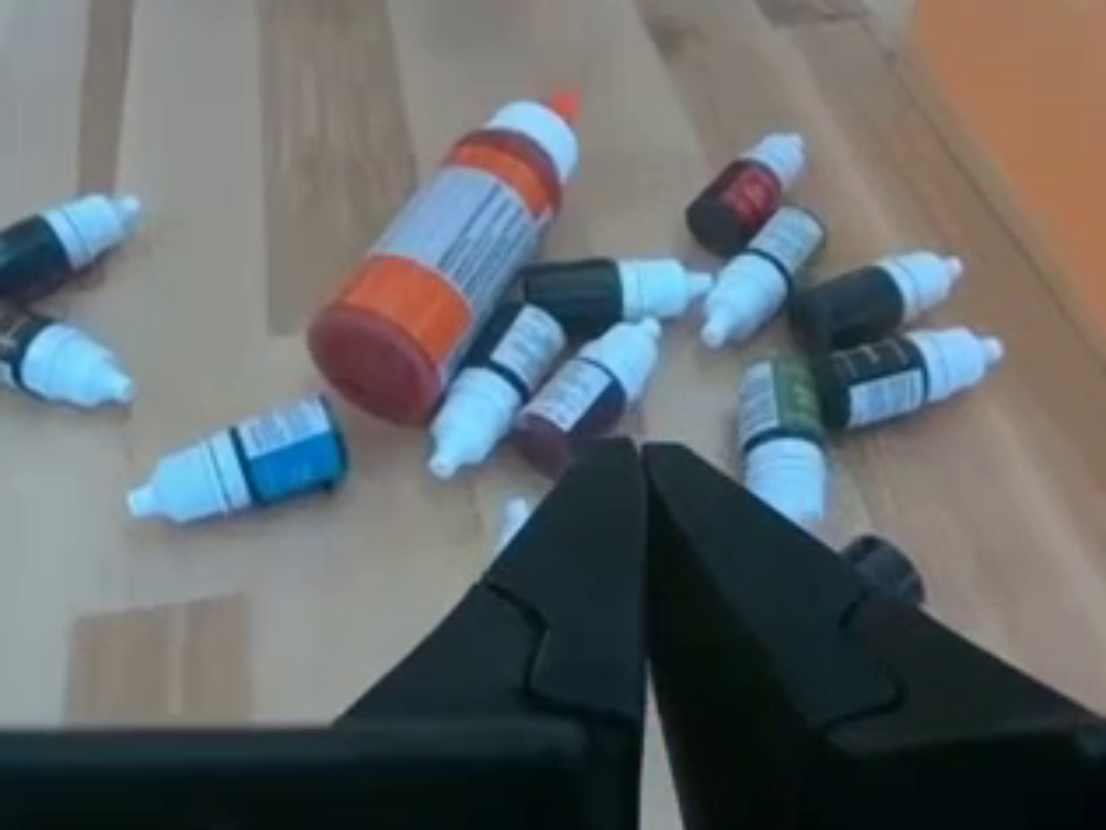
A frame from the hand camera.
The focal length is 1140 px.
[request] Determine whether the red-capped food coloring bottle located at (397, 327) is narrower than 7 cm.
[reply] yes
